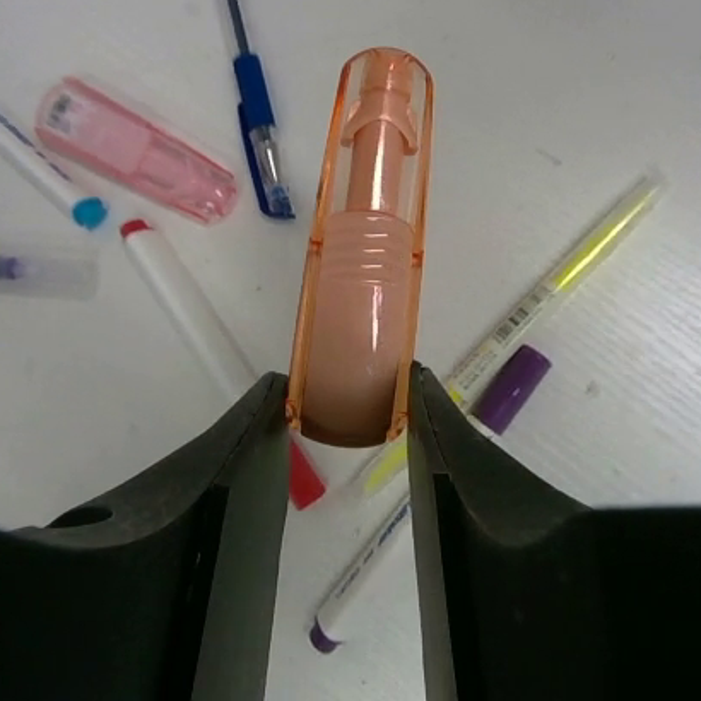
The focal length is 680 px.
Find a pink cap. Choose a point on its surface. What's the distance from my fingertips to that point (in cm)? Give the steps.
Where the fingertips would meet: at (350, 384), depth ≈ 14.9 cm
Pink cap: at (84, 125), depth ≈ 25.1 cm
Ahead = object depth - fingertip depth = 25.1 - 14.9 = 10.2 cm
Right of the fingertips ≈ -10.3 cm
Down from the fingertips ≈ -8.3 cm
Straight-line distance = √(ahead² + right² + down²) = √(10.2² + (-10.3)² + (-8.3)²) = 16.7 cm
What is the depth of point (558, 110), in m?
0.241
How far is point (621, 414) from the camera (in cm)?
22.7
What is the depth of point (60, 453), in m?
0.251
